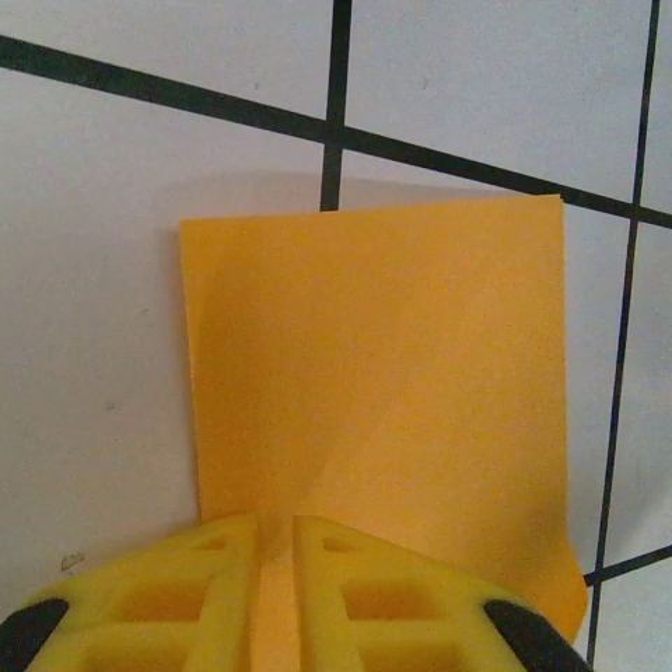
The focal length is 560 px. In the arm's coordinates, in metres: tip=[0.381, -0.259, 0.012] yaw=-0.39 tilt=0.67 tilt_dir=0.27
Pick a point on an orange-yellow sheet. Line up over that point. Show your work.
Orange-yellow sheet: pixel (378, 349)
Spot straight below the gripper: (268, 536)
Gap right in the picture ≈ 0.023 m
Gap up in the picture ≈ 0.032 m
Picture right, in the arm's axes = (cos(yaw), sin(yaw)) = (cos(-0.39), sin(-0.39)) = (0.925, -0.380)
Picture up, in the arm's axes = (-sin(yaw), cos(yaw)) = (0.380, 0.925)
Move = gap right × picture right + gap up × picture up = 0.023 × (0.925, -0.380) + 0.032 × (0.380, 0.925) = (0.033, 0.021) m
New position = tip + move = (0.381, -0.259) + (0.033, 0.021) = (0.414, -0.238) m
Length of the move = √(0.033² + 0.021²) = 0.039 m
Lined up to begin with (within 0.02 m)? 0.039 ≥ 0.02, so no
